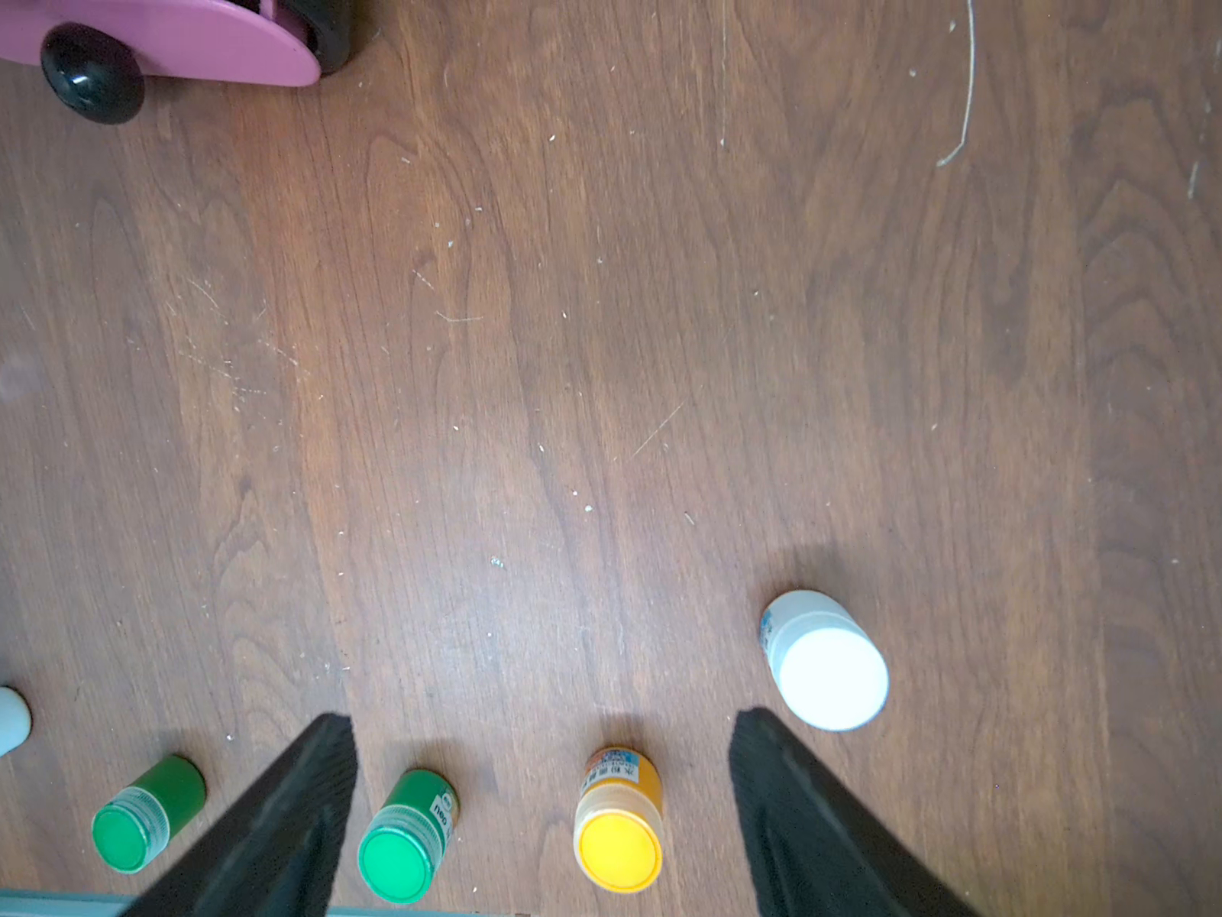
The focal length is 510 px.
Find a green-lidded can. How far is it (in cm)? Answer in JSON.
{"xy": [136, 826], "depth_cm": 23.7}
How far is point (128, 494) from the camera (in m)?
0.259
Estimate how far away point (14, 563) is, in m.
0.278
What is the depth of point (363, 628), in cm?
23.9
